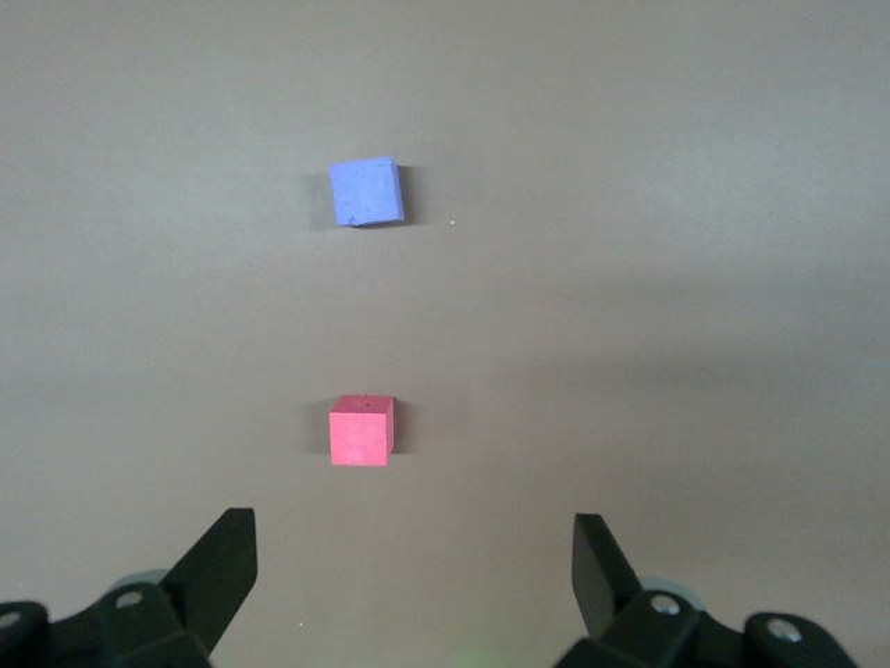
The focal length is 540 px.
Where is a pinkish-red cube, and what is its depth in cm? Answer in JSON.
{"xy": [363, 432], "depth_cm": 56.8}
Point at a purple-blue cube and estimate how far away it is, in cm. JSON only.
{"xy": [366, 184], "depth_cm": 52.0}
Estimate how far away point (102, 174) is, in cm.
57.9
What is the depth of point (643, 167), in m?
0.57
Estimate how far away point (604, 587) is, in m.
0.12
